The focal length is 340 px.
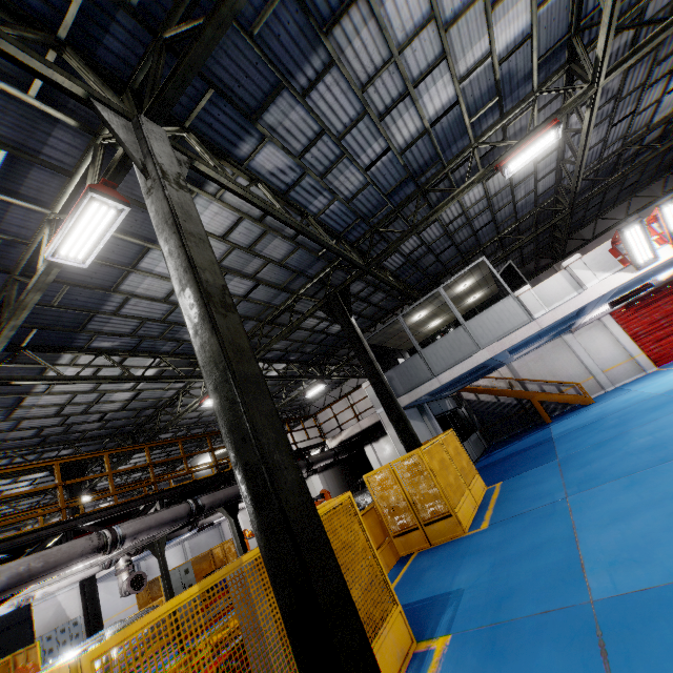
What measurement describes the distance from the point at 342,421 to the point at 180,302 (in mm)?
25975

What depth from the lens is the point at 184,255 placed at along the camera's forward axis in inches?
151

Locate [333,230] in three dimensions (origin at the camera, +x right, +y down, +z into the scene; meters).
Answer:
(-0.08, -3.39, 10.78)

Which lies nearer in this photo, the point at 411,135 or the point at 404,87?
the point at 404,87

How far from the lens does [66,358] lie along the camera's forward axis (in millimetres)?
10422

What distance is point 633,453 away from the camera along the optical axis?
315 inches

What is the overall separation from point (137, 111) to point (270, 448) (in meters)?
5.37

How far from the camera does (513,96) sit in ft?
30.2

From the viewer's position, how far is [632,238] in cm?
994

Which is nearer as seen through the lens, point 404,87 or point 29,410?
point 404,87

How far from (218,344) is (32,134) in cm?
532

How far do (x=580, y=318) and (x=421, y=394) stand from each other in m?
7.94

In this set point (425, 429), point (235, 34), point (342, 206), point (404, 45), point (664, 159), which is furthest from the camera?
point (664, 159)

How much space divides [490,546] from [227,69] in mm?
10312

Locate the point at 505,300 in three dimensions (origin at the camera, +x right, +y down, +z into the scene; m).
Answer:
(6.17, -1.33, 12.30)

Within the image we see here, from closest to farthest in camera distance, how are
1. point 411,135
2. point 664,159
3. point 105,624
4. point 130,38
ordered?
point 130,38, point 411,135, point 664,159, point 105,624

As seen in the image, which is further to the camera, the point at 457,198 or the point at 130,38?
the point at 457,198

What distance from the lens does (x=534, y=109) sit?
9953mm

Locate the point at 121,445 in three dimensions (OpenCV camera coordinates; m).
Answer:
(-11.53, 5.84, 18.05)

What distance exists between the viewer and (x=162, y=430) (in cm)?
1625

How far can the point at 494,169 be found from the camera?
9727 millimetres

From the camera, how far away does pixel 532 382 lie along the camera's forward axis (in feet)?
71.4

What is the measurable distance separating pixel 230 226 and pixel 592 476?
1074 centimetres
